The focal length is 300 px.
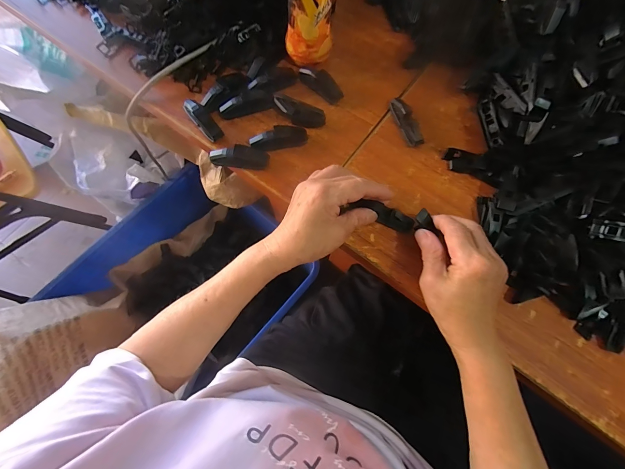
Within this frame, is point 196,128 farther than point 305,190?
Yes

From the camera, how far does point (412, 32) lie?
45.4 cm

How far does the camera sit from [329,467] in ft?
0.78

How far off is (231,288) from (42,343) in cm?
49.8

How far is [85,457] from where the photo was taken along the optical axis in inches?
7.04

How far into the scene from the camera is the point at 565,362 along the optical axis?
322 mm

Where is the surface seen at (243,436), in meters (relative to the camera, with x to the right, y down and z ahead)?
(-0.054, 0.159, 0.235)

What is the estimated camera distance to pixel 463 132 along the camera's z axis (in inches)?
15.94

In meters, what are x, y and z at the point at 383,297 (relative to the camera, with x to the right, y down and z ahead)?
(0.100, 0.088, 0.419)

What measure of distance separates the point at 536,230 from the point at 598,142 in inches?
4.43

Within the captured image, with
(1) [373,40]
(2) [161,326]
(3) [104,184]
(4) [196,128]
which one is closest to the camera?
(2) [161,326]

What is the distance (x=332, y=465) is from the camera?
0.786 ft

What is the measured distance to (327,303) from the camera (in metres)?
0.43

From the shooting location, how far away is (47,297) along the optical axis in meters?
0.63

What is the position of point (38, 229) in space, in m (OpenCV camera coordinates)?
(-0.690, -0.012, 0.751)

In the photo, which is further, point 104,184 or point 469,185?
point 104,184

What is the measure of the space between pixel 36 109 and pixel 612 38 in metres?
1.24

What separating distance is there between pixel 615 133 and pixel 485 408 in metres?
0.32

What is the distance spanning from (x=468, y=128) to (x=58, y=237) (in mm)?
1252

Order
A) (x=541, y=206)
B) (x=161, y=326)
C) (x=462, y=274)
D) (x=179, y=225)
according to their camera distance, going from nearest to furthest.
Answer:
(x=462, y=274) < (x=161, y=326) < (x=541, y=206) < (x=179, y=225)

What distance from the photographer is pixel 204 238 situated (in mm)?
861

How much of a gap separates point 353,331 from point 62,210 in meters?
0.81

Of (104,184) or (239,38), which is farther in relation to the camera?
(104,184)
